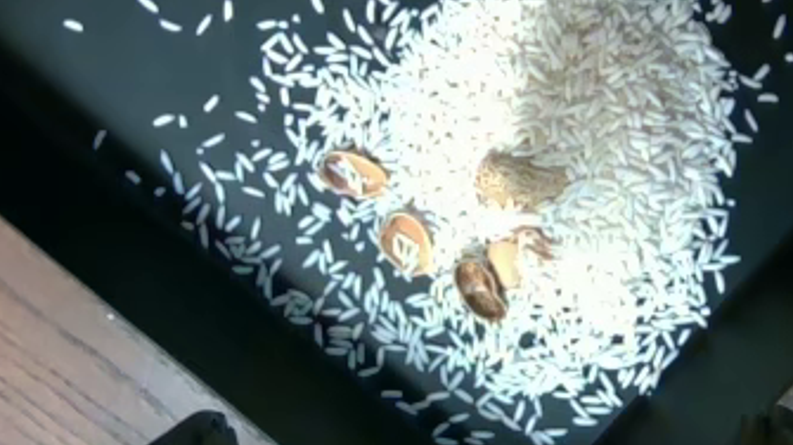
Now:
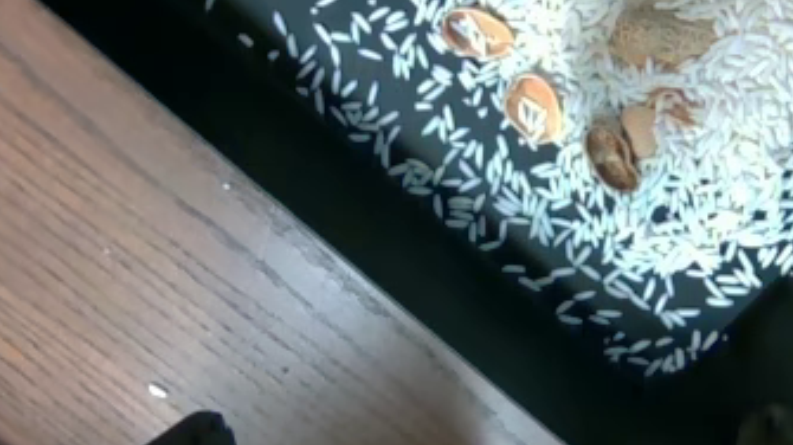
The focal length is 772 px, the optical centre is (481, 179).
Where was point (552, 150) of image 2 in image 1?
[426, 281]
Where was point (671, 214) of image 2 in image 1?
[537, 339]
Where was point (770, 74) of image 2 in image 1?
[618, 213]
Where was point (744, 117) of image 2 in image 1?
[598, 251]
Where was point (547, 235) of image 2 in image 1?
[423, 361]
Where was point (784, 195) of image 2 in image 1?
[639, 320]
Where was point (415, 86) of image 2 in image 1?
[296, 221]
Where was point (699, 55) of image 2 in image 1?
[554, 197]
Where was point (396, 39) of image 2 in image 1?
[278, 177]
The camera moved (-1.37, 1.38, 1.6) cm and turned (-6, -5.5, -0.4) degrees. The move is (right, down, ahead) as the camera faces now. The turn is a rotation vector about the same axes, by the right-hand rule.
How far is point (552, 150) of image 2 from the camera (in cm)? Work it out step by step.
Same point in image 1: (426, 281)
Lens distortion: small
Corrected for the turn = (426, 281) rotated by (6, 5.5, 0.4) degrees = (500, 199)
Disparity in x = 500 - 552 = -52 px
Pixels from centre = 500 - 481 = 19 px
Depth = (focal length * move right - pixels from centre * move ahead) / disparity = (772 * (-1.37) - 19 * 1.6) / (-52) = (-1057.64 - 30.4) / (-52) = -1088.04 / (-52) = 20.9 cm
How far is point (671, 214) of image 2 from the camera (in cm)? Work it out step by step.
Same point in image 1: (537, 339)
Lens distortion: small
Corrected for the turn = (537, 339) rotated by (6, 5.5, 0.4) degrees = (610, 258)
Disparity in x = 610 - 671 = -61 px
Pixels from centre = 610 - 481 = 129 px
Depth = (focal length * move right - pixels from centre * move ahead) / disparity = (772 * (-1.37) - 129 * 1.6) / (-61) = (-1057.64 - 206.4) / (-61) = -1264.04 / (-61) = 20.7 cm
